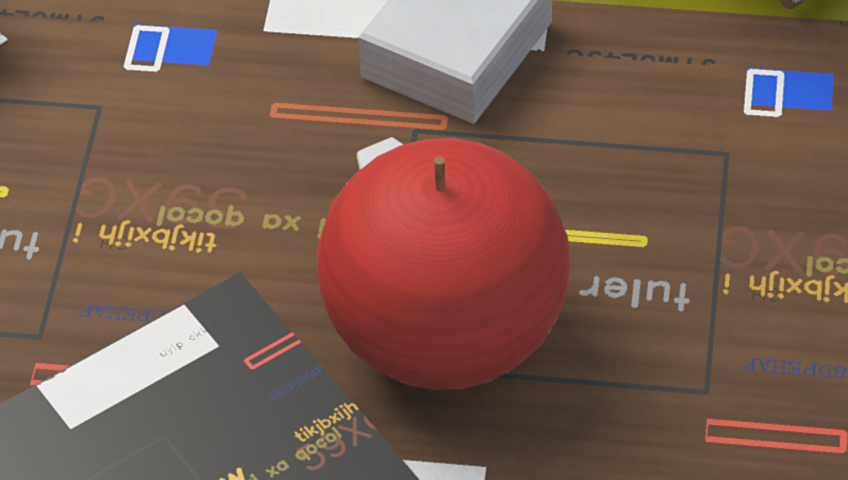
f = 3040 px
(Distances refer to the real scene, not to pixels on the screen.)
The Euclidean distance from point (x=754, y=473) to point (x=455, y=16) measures 15.9 centimetres.
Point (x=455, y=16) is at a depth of 82.8 centimetres.
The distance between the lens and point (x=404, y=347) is 73.7 centimetres.
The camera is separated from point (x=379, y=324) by 73.7 centimetres.
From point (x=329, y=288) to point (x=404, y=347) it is 2.5 centimetres.
